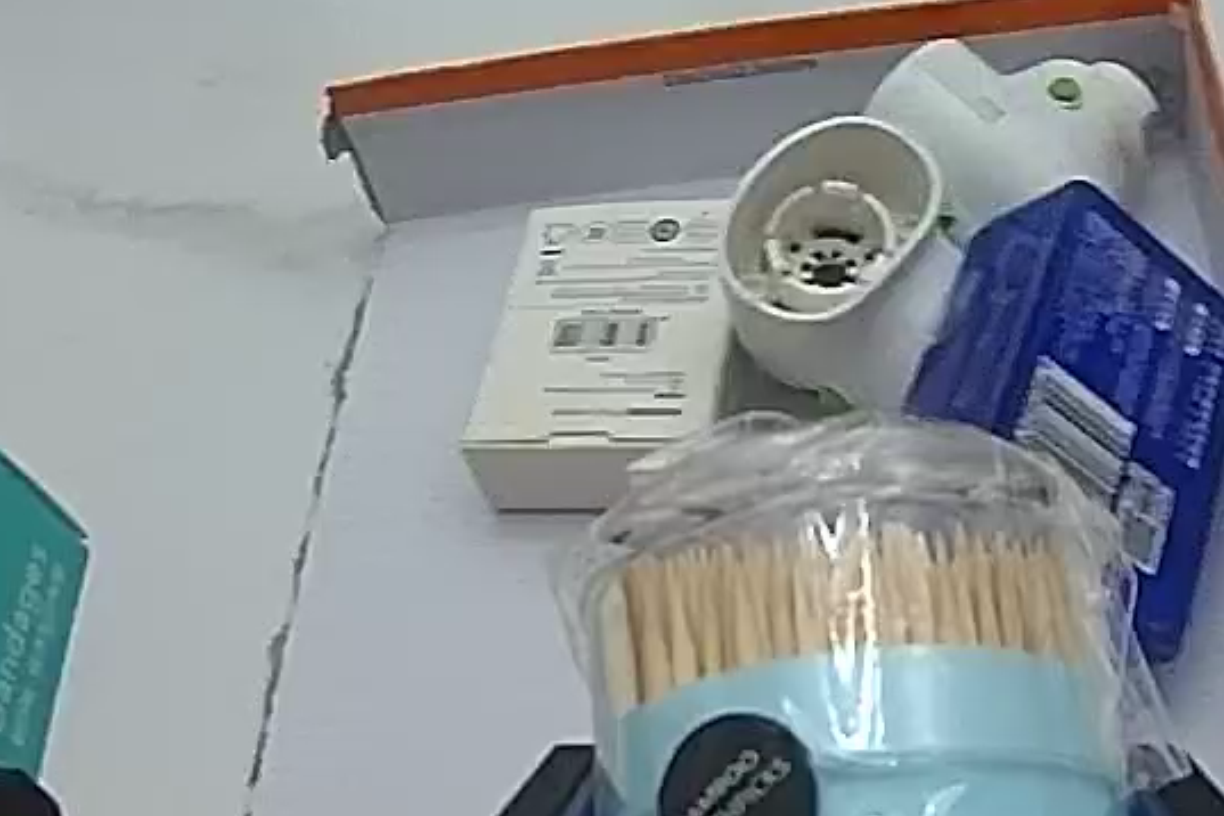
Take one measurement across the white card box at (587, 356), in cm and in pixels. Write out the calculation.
Actual span ≈ 5.7 cm
Endpoints: (485, 360), (731, 352)
Apparent span = √((731 − 485)² + (360 − 352)²) = 246 px
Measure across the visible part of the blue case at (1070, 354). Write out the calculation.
Actual span ≈ 7.3 cm
Endpoints: (967, 244), (1218, 512)
Apparent span = √((1218 − 967)² + (512 − 244)²) = 367 px
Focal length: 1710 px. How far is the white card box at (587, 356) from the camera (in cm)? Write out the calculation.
Distance = focal length × actual span ÷ apparent span = 1710 × 5.7 ÷ 246 = 39.6 cm
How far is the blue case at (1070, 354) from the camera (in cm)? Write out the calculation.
Distance = focal length × actual span ÷ apparent span = 1710 × 7.3 ÷ 367 = 34.0 cm
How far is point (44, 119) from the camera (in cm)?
53.1
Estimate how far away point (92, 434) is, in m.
0.42
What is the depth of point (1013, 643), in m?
0.12
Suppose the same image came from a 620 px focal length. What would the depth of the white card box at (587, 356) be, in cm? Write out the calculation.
Distance = focal length × actual span ÷ apparent span = 620 × 5.7 ÷ 246 = 14.4 cm
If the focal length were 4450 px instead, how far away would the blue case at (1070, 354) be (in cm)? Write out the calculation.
Distance = focal length × actual span ÷ apparent span = 4450 × 7.3 ÷ 367 = 88.5 cm
